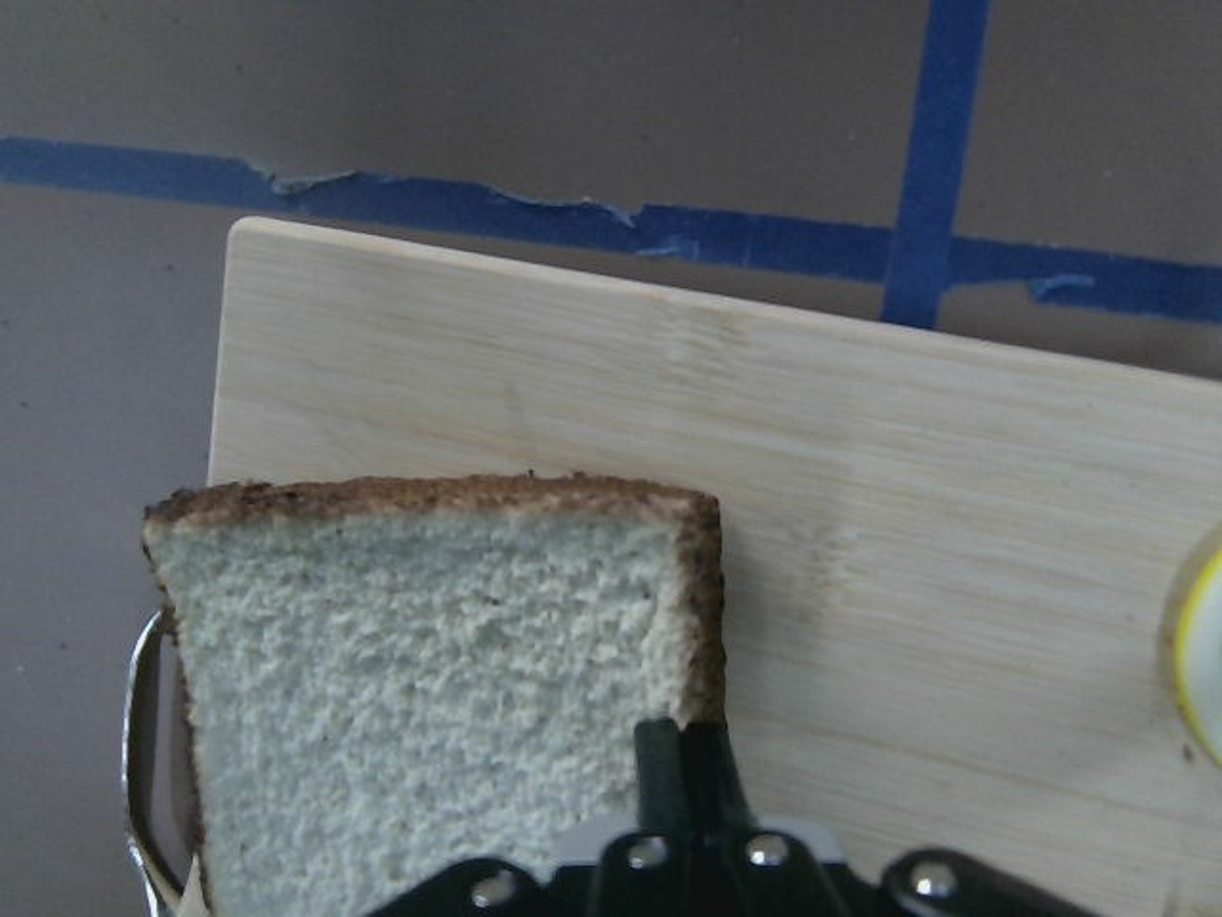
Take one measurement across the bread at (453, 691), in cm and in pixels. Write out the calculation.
True span ≈ 10.4 cm
Edges: (189, 706), (723, 677)
Span in the image = √((723 - 189)² + (706 - 677)²) = 535 px
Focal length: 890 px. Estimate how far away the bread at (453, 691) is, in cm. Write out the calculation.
Depth = focal length × true span / span in the image = 890 × 10.4 / 535 = 17.3 cm
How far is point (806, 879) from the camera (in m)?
0.108
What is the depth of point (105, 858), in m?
0.225
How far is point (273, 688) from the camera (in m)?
0.170
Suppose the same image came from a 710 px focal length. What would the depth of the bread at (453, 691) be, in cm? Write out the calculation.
Depth = focal length × true span / span in the image = 710 × 10.4 / 535 = 13.8 cm
